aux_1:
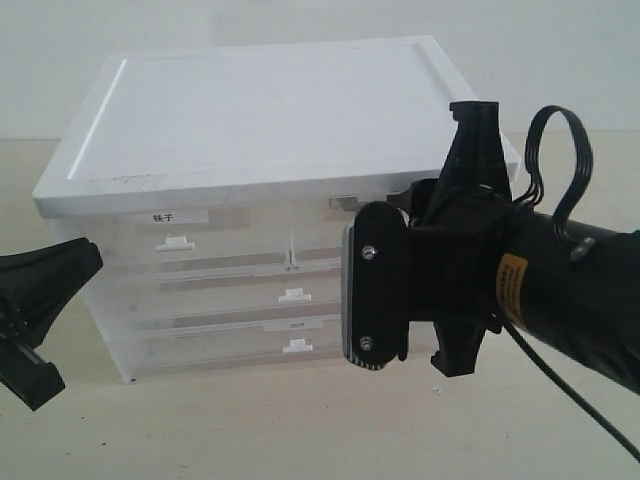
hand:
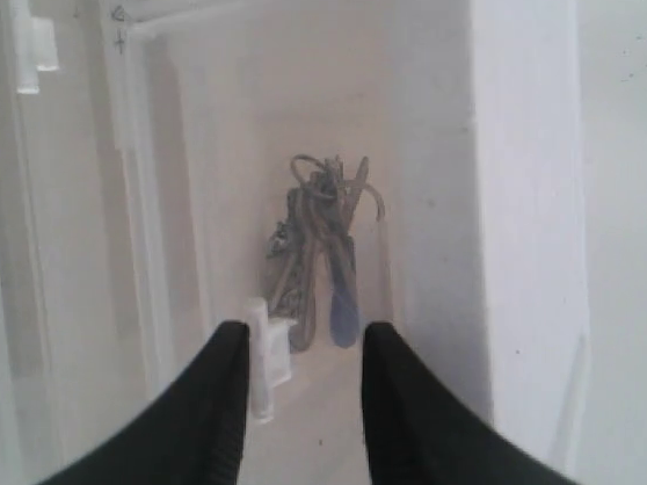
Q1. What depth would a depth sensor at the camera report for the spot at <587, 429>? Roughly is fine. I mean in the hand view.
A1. About 508 mm.

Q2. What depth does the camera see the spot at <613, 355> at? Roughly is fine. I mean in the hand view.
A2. About 494 mm.

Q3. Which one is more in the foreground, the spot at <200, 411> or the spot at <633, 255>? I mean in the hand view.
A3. The spot at <200, 411>.

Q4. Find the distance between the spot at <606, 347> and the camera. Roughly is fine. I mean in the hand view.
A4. About 496 mm.

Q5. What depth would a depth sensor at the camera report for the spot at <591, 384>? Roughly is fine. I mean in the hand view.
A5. About 504 mm.

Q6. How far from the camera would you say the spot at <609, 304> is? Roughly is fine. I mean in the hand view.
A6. About 493 mm.

